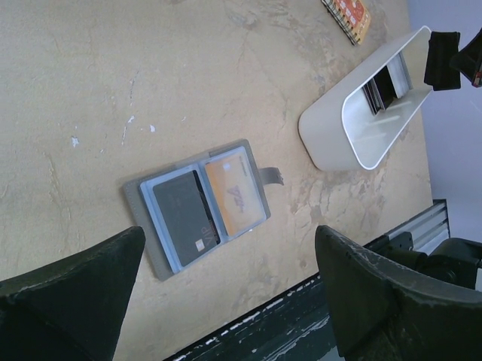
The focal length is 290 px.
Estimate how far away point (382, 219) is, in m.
0.543
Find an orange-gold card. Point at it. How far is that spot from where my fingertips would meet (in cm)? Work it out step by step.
Where the fingertips would meet: pixel (228, 232), depth ≈ 14.8 cm
Orange-gold card: pixel (236, 195), depth ≈ 33.7 cm
Forward = object depth − fingertip depth = 33.7 − 14.8 = 18.9 cm
Right of the fingertips ≈ -0.1 cm
Down from the fingertips ≈ -1.1 cm
Total distance = √(forward² + right² + down²) = √(18.9² + (-0.1)² + (-1.1)²) = 18.9 cm
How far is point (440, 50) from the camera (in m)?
0.452
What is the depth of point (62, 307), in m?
0.080
